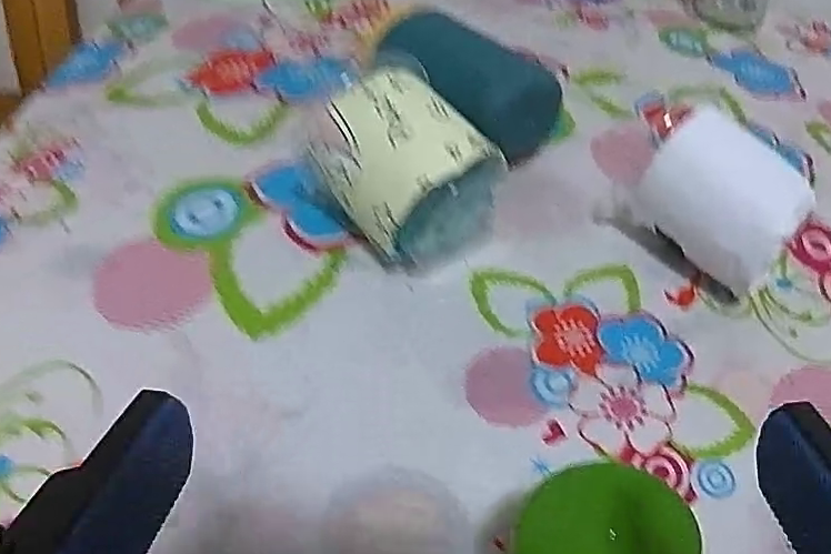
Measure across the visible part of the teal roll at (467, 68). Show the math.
True size ≈ 10.6 cm
Endpoints: (404, 18), (550, 134)
Size in pixels = √((550 - 404)² + (134 - 18)²) = 186 px
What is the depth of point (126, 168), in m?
0.33
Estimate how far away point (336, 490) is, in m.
0.21
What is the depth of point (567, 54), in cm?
50.2
